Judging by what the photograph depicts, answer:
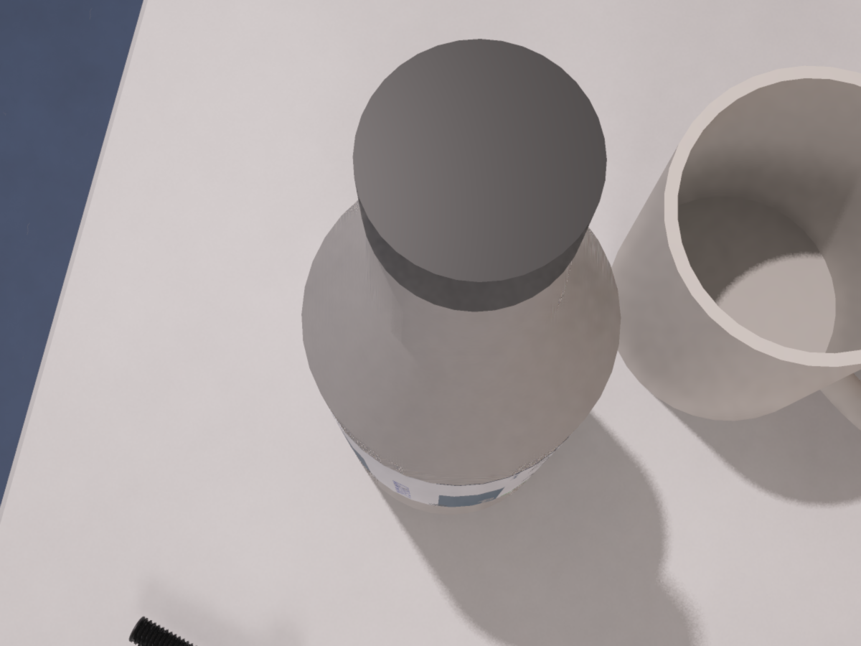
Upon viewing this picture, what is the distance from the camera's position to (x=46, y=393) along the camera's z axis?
382mm

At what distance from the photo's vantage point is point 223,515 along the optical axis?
1.230ft

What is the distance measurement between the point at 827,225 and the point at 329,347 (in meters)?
0.20

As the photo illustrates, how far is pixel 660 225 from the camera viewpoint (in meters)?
0.30

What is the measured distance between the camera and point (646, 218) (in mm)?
318

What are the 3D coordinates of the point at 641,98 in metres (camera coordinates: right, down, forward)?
(0.064, -0.069, 0.399)

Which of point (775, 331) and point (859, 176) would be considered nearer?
point (859, 176)

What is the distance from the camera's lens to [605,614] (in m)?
0.37

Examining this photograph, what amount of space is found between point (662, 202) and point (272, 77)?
0.506ft

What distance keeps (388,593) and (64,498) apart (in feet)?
0.32

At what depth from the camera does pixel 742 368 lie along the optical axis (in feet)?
1.00

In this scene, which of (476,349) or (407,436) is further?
(407,436)

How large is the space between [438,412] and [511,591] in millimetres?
166

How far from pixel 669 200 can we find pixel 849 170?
7.2cm

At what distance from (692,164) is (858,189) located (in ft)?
0.14

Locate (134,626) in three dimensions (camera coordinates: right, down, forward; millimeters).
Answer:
(-81, 83, 356)

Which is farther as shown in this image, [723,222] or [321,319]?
[723,222]

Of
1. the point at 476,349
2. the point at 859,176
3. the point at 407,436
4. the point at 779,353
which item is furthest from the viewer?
the point at 859,176

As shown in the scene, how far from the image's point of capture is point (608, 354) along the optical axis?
9.38 inches

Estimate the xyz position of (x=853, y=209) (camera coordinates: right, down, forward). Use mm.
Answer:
(114, -30, 351)

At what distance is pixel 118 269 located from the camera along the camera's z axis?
38.9cm

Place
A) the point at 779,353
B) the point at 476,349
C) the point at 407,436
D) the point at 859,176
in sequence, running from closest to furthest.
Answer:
the point at 476,349 < the point at 407,436 < the point at 779,353 < the point at 859,176

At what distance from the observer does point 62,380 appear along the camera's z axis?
38.2 centimetres
